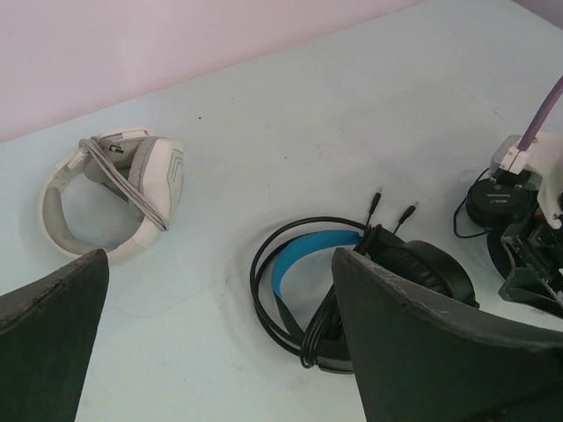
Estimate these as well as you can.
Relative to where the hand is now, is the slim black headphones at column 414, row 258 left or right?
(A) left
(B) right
B
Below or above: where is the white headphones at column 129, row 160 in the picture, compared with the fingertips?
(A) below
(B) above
B
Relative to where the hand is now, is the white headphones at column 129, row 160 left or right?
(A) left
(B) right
A
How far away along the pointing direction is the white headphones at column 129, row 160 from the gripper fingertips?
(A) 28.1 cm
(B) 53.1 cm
A
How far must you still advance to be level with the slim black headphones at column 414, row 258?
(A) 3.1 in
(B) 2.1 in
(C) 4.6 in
C
